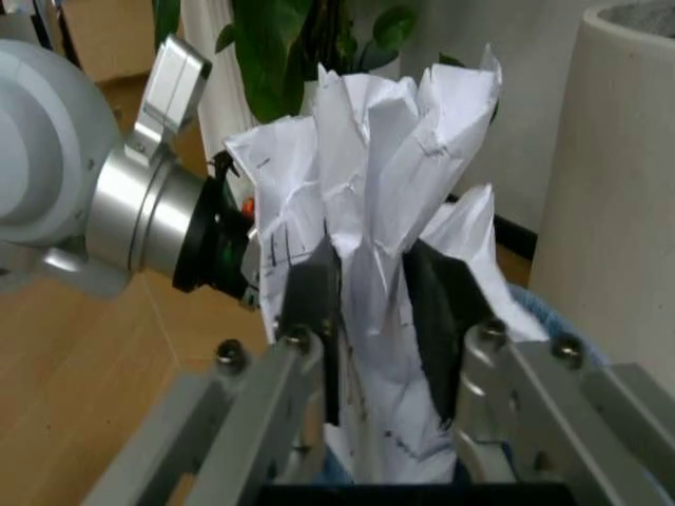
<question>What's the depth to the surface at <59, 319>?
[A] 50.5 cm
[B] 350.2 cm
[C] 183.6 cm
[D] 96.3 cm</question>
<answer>[D] 96.3 cm</answer>
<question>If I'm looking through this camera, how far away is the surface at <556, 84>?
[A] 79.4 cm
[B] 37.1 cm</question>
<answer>[A] 79.4 cm</answer>
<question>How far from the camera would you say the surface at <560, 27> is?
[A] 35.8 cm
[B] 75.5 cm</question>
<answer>[B] 75.5 cm</answer>
